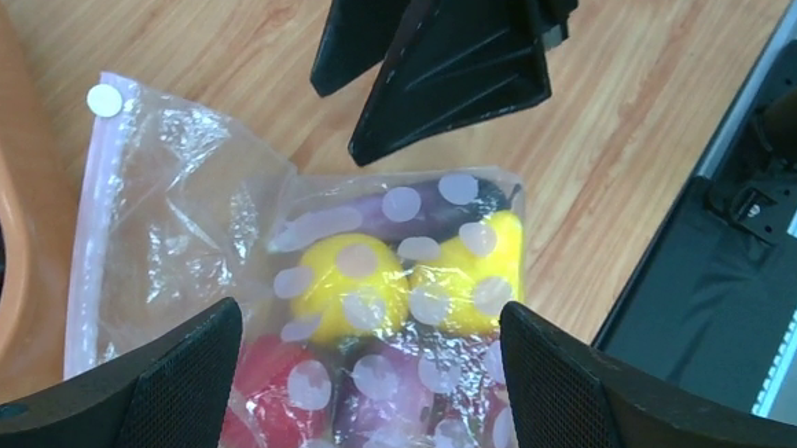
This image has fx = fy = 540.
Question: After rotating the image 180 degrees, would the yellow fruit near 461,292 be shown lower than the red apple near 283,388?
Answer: yes

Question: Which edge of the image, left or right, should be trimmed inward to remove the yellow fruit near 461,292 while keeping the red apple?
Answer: right

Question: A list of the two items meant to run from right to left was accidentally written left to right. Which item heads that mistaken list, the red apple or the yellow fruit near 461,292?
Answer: the red apple

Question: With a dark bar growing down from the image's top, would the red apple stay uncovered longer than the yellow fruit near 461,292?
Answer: yes

